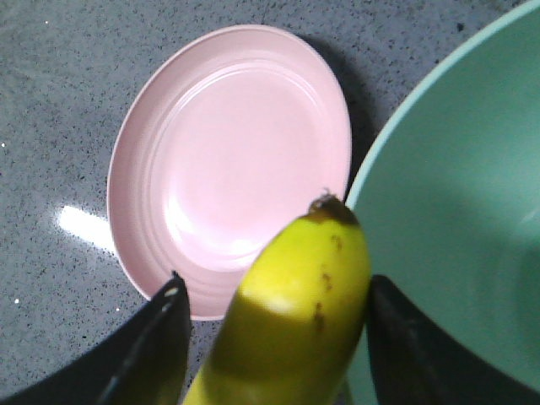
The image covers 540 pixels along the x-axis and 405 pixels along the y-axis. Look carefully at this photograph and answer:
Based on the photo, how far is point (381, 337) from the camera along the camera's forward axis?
0.097 metres

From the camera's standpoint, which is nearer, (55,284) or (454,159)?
(454,159)

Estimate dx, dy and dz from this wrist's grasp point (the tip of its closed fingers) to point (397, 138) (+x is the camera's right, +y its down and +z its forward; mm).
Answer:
(43, -51, 27)

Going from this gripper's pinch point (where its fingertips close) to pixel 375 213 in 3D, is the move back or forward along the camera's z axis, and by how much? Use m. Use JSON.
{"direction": "forward", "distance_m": 0.033}

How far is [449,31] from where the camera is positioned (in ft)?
0.780

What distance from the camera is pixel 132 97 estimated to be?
36.7cm

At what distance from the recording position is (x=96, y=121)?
1.263 feet

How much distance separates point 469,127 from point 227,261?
16.9 centimetres

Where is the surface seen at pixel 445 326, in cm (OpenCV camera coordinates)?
(7.1, 5.4, 17.1)

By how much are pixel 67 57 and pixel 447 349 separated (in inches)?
18.32

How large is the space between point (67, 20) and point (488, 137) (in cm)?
45.1

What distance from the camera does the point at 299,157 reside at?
0.854ft

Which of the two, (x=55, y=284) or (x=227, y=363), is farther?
(x=55, y=284)

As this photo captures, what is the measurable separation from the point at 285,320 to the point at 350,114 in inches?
7.25

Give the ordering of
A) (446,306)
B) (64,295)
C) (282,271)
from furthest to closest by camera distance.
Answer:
(64,295), (446,306), (282,271)

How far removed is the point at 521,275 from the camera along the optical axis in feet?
0.595

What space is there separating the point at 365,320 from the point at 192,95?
0.841ft

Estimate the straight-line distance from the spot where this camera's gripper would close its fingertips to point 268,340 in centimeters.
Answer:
2.3

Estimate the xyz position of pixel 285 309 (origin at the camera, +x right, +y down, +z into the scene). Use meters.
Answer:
(0.003, 0.026, 0.094)

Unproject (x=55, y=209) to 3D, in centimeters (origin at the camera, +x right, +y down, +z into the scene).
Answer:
(-20.2, 1.5, 38.6)

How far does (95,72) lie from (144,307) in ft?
1.205

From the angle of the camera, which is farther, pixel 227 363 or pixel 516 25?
pixel 516 25

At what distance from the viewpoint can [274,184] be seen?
0.877 feet

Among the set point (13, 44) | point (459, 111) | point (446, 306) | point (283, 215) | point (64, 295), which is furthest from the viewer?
point (13, 44)

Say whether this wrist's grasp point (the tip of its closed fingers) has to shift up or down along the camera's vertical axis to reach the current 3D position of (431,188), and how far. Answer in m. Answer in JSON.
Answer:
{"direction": "up", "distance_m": 0.034}

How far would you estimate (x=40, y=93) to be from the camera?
1.462ft

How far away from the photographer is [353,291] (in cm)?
10.0
